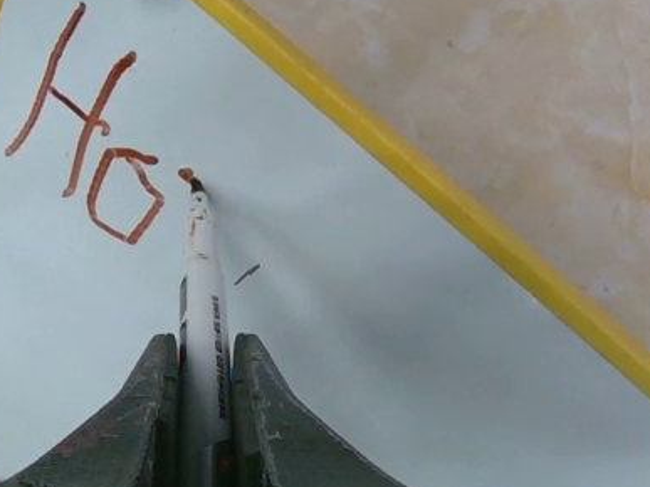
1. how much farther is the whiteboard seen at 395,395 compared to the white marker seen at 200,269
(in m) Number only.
0.027
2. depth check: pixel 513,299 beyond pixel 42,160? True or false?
false
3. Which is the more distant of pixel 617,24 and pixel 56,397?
pixel 617,24
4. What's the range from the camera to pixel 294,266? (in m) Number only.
0.179
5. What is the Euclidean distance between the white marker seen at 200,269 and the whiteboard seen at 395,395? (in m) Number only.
0.061
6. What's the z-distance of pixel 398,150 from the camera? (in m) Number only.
0.156
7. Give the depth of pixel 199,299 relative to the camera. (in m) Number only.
0.149
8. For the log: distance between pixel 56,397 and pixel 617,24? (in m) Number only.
0.350
